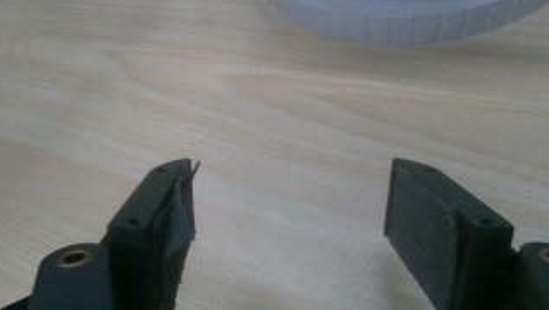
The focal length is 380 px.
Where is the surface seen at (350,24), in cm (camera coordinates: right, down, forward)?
(3.5, -6.1, 17.8)

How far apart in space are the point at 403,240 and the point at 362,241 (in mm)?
35

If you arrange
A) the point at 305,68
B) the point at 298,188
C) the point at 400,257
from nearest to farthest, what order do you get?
the point at 400,257 → the point at 298,188 → the point at 305,68

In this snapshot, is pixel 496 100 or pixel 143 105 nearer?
pixel 496 100

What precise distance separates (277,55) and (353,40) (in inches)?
1.45

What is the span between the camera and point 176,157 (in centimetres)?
16.1

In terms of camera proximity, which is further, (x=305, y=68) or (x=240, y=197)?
(x=305, y=68)

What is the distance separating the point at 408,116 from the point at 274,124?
0.178 ft

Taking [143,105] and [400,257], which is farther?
[143,105]

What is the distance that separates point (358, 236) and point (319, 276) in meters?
0.02

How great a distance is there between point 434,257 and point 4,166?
197mm

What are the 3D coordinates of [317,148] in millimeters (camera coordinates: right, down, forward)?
(17, -2, 151)

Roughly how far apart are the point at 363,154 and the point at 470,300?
79 mm

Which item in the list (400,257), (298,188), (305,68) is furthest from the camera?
(305,68)

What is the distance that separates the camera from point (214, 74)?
0.613ft

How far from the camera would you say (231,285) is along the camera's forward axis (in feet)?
0.41

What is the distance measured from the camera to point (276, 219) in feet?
0.45

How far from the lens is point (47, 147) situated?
18.0 cm

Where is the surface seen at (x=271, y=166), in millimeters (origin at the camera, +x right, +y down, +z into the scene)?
(-2, 4, 150)

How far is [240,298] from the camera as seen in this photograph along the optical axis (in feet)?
0.40

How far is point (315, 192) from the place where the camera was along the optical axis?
140 mm

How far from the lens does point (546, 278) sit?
6.1cm

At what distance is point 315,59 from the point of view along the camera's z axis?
0.18m
